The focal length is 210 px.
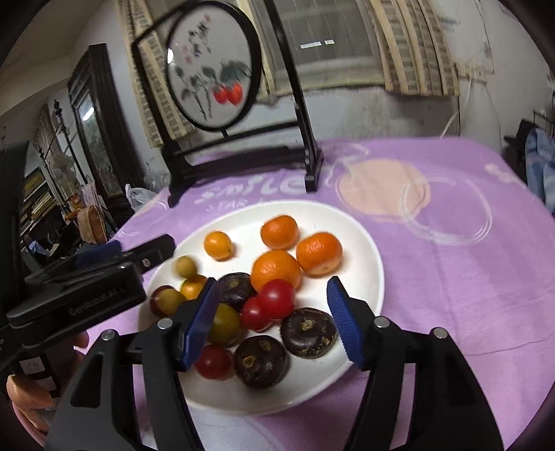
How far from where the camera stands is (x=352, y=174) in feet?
1.122

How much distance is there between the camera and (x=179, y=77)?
1.203 ft

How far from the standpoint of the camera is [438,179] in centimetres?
25.9

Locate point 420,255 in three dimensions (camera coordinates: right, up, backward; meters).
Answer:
(0.155, -0.031, -0.188)

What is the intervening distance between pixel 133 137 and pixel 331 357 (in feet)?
5.708

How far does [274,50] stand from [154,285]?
1.046 m

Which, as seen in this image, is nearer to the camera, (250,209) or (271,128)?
(250,209)

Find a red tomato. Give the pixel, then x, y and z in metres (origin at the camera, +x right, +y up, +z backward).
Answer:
[277,299], at (0.002, -0.054, -0.150)

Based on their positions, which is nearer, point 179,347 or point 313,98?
point 179,347

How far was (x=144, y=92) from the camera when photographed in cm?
37.1

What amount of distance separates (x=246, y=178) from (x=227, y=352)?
372 mm

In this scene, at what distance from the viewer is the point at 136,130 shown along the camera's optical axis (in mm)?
1199

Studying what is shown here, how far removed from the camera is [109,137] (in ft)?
3.396

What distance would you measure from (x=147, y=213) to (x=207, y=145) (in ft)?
0.746

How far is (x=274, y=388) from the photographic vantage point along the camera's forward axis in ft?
0.397

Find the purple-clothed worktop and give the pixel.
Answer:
[468,278]

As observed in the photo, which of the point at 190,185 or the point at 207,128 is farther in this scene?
the point at 190,185

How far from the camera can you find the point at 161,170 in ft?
4.429

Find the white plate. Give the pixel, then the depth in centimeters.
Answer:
[374,278], 15.4 centimeters

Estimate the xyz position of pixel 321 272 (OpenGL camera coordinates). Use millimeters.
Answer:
(44, -43, -194)
